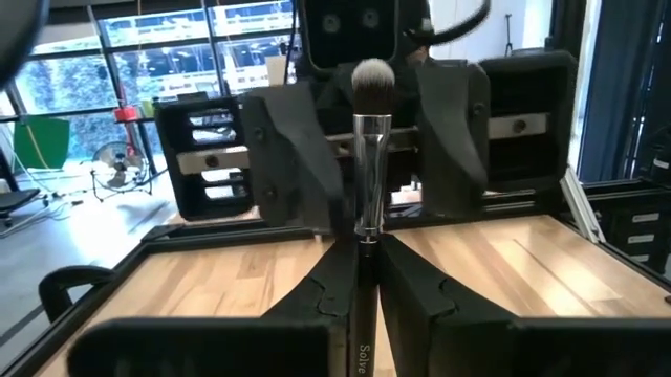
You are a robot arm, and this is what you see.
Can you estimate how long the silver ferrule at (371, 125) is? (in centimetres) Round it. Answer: 4 centimetres.
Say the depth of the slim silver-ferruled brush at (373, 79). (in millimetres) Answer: 89 millimetres.
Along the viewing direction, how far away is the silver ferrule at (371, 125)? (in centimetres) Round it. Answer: 9 centimetres.
